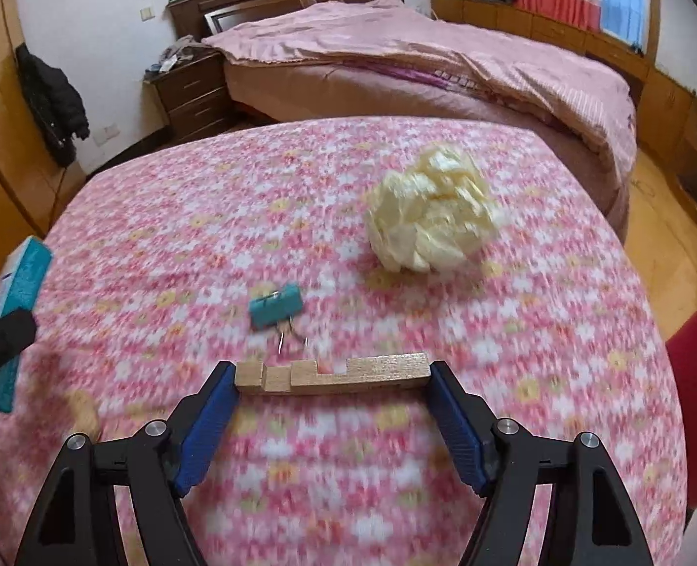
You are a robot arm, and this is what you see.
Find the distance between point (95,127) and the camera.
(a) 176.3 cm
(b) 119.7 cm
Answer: b
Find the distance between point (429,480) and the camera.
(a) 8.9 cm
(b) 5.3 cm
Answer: a
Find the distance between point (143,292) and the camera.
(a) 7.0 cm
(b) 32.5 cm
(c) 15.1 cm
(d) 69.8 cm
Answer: c
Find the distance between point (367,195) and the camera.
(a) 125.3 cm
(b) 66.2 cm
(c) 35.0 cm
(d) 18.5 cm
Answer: d
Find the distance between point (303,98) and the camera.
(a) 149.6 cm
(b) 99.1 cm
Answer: b
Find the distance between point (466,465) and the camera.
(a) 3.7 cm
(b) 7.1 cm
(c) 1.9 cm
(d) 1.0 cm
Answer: b
